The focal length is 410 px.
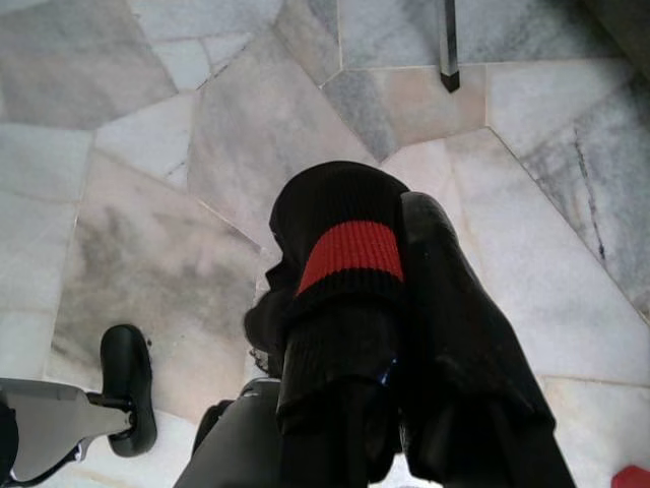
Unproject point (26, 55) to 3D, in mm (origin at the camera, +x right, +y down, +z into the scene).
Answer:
(-515, -305, 701)

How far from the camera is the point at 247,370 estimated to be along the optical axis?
62.7cm

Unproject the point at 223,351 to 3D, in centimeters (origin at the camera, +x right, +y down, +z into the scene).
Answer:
(-16.1, 17.7, 63.0)

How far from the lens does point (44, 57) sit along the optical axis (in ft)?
2.297

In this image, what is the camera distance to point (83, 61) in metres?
0.700

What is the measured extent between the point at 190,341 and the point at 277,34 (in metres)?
0.527

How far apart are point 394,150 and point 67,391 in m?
0.545

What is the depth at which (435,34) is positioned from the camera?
2.319 ft

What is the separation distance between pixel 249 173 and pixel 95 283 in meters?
0.296

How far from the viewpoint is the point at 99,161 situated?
26.51 inches

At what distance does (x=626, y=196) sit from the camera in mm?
675

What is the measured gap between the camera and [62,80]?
0.694 metres

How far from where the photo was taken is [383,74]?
2.283ft

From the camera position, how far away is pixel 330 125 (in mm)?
683

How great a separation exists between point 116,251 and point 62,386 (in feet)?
0.863

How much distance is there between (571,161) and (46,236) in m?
0.859

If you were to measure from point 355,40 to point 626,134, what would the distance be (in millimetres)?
477

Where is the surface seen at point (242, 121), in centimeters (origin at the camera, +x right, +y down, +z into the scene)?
(-14.4, -18.9, 68.3)
